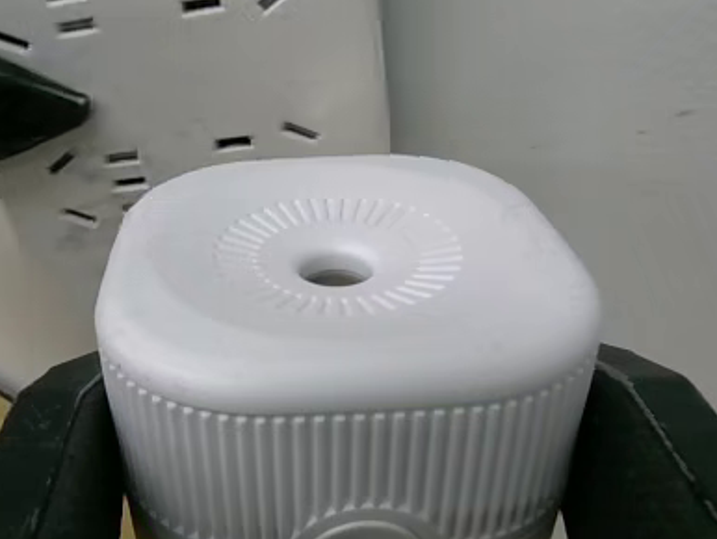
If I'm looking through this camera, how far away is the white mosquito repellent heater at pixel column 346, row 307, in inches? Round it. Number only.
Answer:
3
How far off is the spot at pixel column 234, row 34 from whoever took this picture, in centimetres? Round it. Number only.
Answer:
15
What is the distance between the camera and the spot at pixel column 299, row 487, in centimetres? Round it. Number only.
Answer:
7
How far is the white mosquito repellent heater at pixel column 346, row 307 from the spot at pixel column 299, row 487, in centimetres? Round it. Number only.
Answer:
2
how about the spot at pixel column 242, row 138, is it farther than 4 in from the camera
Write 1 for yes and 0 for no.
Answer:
1
